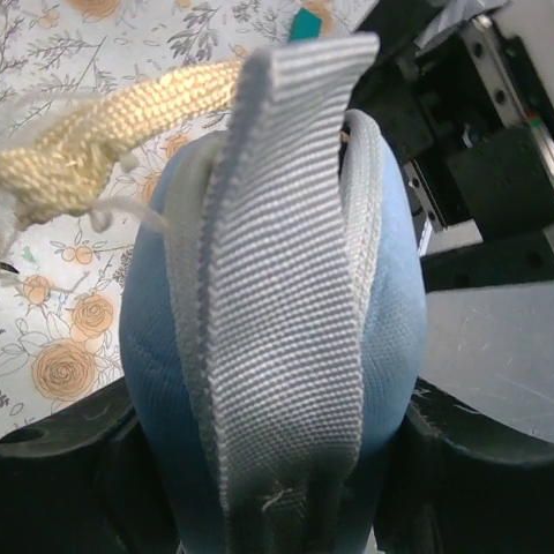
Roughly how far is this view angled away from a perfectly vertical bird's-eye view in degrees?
31°
